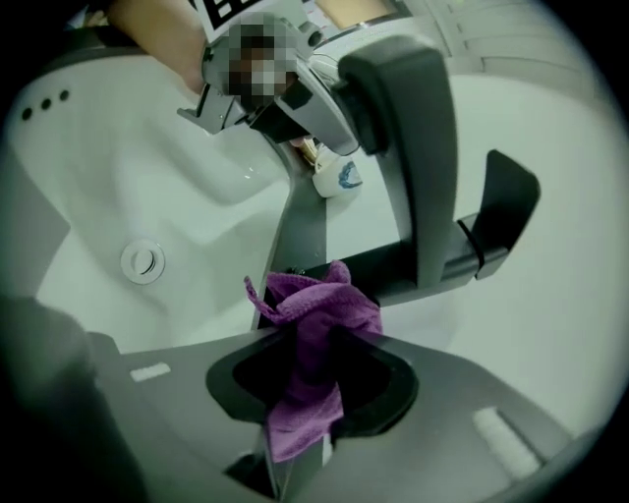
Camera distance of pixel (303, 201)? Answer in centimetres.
about 23.9 cm
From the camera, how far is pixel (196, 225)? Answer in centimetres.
about 18.9 cm
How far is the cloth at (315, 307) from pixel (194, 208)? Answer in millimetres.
about 235 mm
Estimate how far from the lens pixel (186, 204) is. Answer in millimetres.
about 180 mm
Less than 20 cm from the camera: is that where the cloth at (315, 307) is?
yep
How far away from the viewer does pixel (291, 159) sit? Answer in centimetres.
about 25.9 cm
